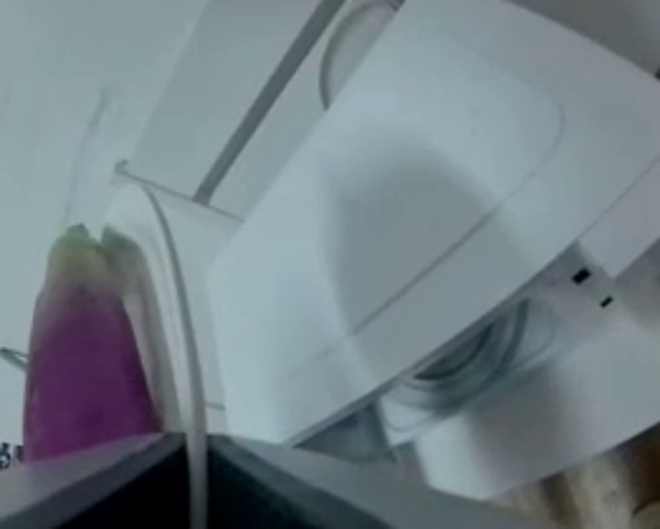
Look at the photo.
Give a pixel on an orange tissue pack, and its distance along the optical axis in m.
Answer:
I don't see any orange tissue pack in this image.
Is there an eggplant in this image? True or false?
Answer:
True
